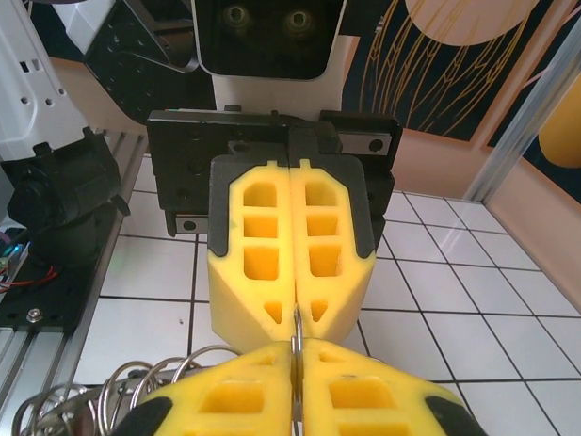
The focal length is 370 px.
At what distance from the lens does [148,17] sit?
0.212m

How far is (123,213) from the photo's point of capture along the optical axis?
0.472 metres

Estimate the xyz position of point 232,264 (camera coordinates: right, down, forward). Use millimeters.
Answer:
(-16, 13, 104)

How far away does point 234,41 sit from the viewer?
119 millimetres

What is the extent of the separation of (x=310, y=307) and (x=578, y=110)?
80.5 cm

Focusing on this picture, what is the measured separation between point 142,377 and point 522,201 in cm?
77.6

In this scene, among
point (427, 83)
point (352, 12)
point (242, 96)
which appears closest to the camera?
point (352, 12)

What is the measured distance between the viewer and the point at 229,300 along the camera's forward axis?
104mm

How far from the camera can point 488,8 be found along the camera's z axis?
62.7cm

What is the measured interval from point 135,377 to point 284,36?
31.9cm

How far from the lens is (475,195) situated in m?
0.856

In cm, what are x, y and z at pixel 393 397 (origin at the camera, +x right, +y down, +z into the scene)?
(1.8, 3.2, 6.5)

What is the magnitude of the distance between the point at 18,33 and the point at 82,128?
0.084 m

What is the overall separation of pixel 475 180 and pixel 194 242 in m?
0.660

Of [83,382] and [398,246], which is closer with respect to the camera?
[83,382]

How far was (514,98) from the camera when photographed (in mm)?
734

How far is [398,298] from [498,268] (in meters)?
0.240

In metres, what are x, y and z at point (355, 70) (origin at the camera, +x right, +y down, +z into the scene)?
(0.114, -0.260, 0.656)

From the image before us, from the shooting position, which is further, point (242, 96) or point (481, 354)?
point (481, 354)

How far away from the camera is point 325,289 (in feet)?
0.340

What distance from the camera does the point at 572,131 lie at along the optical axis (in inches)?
26.76

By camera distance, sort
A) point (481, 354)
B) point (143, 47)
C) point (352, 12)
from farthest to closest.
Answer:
point (481, 354)
point (143, 47)
point (352, 12)

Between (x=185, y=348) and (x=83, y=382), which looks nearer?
(x=83, y=382)
